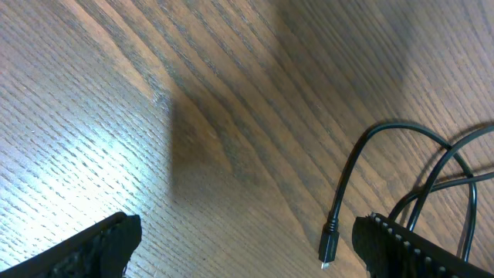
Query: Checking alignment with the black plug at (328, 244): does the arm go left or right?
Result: Right.
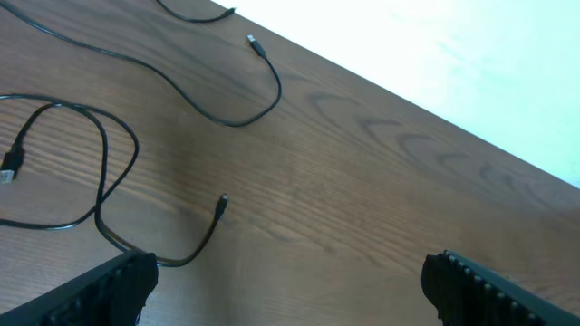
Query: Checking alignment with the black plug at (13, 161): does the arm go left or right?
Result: Left.
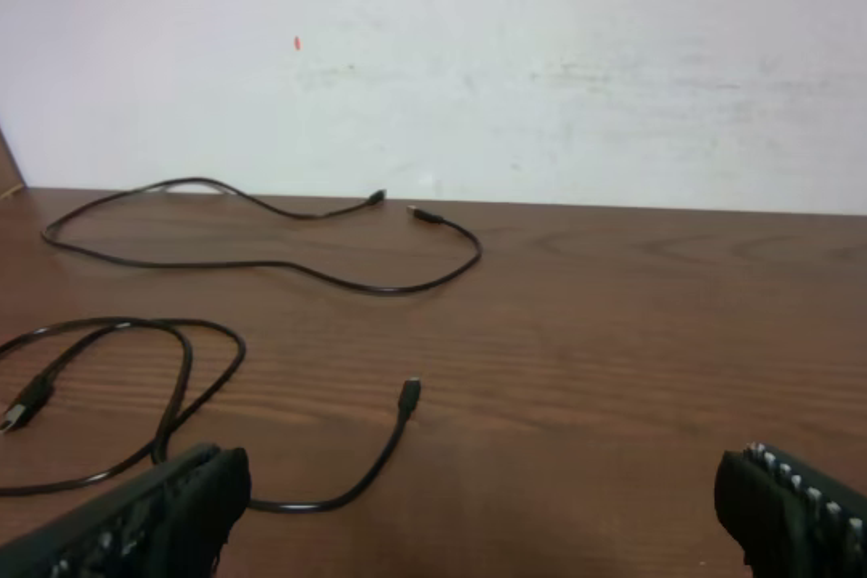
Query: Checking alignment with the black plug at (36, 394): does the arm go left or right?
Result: Left.
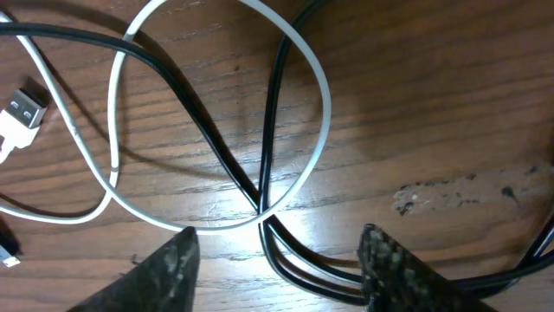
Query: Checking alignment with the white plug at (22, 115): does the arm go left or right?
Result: Left.
